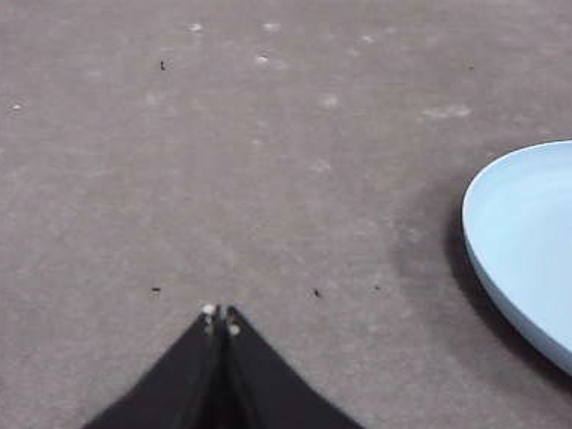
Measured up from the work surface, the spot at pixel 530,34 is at 0.0 cm.
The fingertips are 11.5 cm off the work surface.
